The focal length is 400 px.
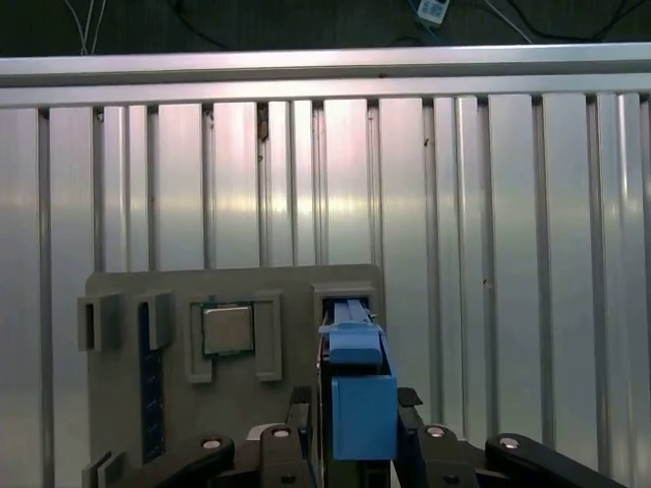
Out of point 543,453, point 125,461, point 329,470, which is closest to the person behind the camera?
point 543,453

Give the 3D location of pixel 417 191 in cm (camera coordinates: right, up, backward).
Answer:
(6.7, 4.2, -29.1)

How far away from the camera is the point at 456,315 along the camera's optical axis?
28.9 cm

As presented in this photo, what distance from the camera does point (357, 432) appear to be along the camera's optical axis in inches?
5.02

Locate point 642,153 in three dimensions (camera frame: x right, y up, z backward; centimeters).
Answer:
(23.5, 7.2, -29.4)

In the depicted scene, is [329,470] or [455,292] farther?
[455,292]

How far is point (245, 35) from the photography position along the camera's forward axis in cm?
115.9

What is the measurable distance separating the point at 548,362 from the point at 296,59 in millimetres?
286

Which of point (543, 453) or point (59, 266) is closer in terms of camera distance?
point (543, 453)

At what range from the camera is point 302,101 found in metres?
0.292

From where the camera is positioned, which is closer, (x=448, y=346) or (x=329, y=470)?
(x=329, y=470)

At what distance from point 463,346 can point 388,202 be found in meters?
0.117

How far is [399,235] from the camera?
290 mm

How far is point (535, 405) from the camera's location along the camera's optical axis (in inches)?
11.29

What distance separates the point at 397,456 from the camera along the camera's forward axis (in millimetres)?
127

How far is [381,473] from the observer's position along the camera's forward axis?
5.18 inches

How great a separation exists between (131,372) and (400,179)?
23.3 centimetres

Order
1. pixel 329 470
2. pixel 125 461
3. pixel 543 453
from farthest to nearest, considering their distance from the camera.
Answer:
pixel 125 461
pixel 329 470
pixel 543 453

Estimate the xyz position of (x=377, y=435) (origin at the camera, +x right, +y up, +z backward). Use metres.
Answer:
(0.017, -0.059, -0.127)

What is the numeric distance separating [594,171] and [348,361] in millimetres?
269

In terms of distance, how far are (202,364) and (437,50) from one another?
27.8 centimetres

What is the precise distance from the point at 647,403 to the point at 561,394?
0.062m

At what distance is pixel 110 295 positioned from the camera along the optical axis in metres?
0.271
